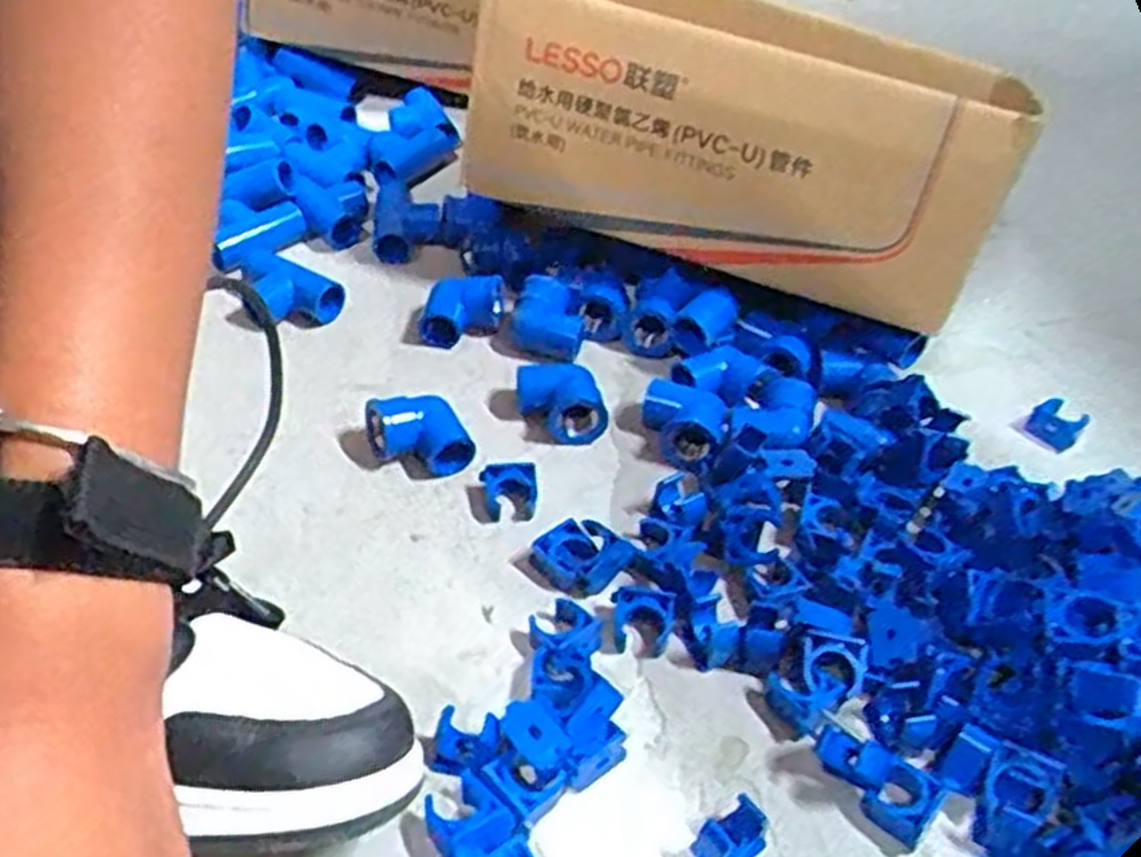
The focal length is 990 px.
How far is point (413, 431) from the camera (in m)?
0.505
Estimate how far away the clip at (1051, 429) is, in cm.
57.3
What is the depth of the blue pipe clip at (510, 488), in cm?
50.5
